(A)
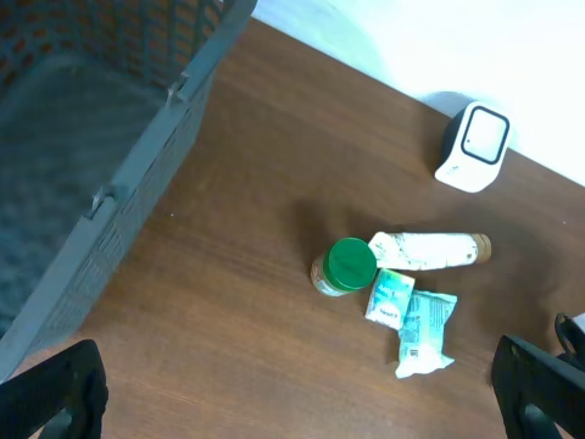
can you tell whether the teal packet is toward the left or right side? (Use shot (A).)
Right

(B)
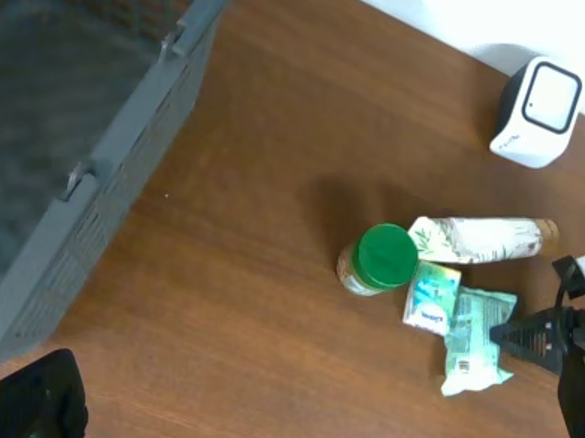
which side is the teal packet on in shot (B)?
Right

